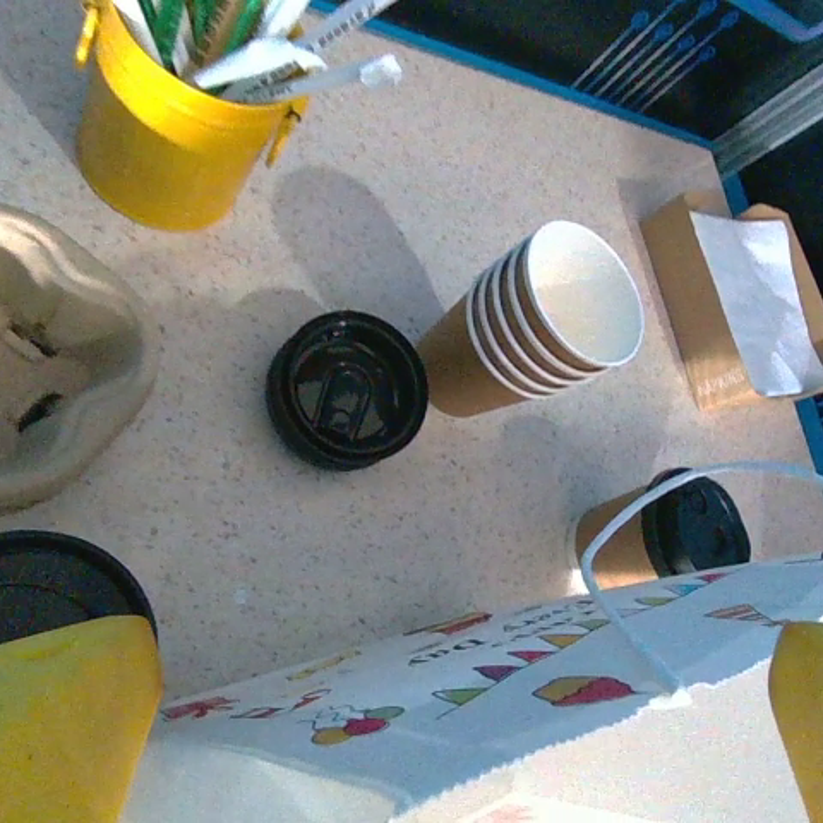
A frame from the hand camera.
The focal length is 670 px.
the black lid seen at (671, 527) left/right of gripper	right
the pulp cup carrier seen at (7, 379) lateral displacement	left by 19.3 centimeters
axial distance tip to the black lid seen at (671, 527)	27.0 centimeters
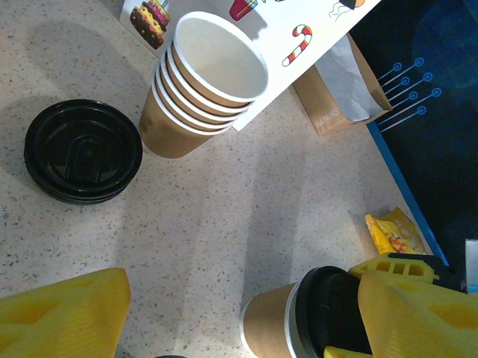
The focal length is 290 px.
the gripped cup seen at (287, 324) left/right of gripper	right
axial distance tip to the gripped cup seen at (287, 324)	8.5 centimeters
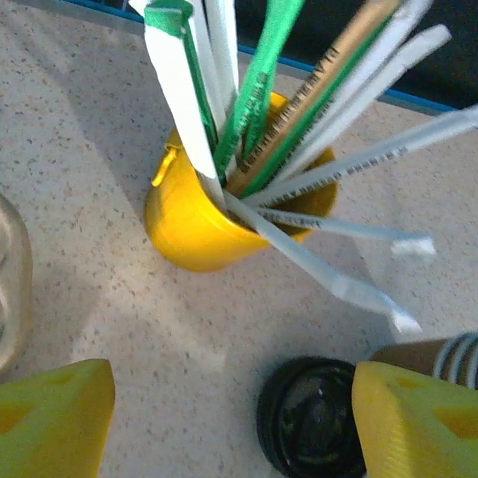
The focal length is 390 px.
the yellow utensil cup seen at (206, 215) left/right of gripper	left
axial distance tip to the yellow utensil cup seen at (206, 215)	12.5 centimeters
